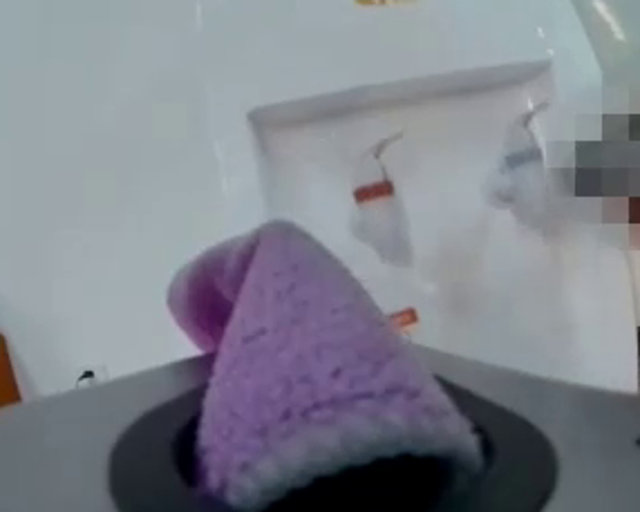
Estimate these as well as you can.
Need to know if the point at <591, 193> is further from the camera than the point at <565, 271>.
no
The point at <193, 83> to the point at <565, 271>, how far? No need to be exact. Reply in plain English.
It's about 0.78 m.
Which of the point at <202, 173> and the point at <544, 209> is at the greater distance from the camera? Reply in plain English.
That would be the point at <202, 173>.
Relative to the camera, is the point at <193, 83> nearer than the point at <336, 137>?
no
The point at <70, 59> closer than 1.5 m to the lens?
yes
